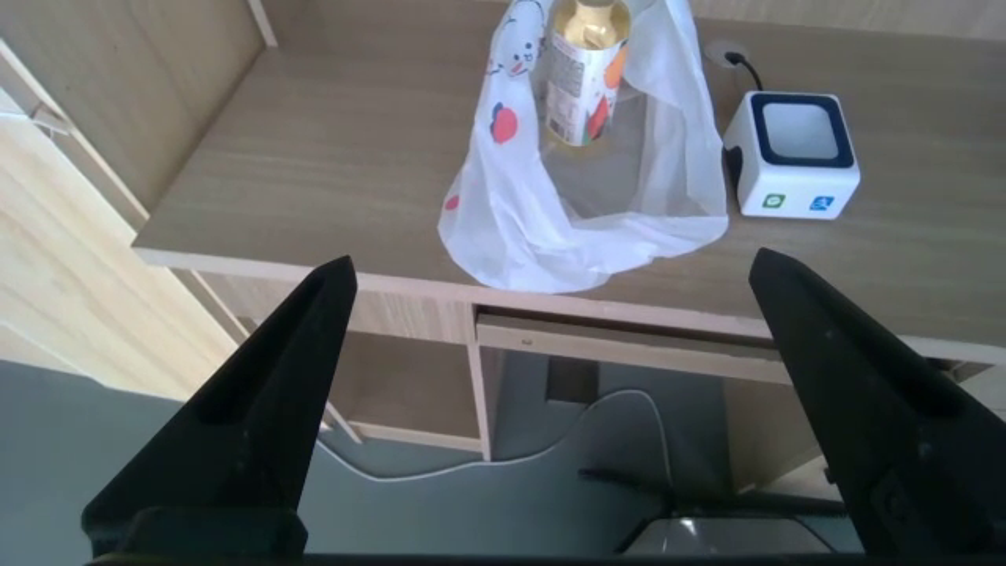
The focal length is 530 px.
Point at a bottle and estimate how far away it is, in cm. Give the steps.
Pixel: (577, 33)
Opposite edges: (549, 71), (620, 76)
Size in pixels = √((620 − 549)² + (76 − 71)²) = 71 px
Actual size ≈ 6.7 cm
Distance = focal length × actual size / size in pixels = 530 × 6.7 / 71 = 50.0 cm
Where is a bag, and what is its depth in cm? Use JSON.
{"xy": [557, 219], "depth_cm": 36.7}
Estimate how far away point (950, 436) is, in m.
0.076
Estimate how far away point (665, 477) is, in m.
1.077
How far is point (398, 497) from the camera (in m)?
1.068
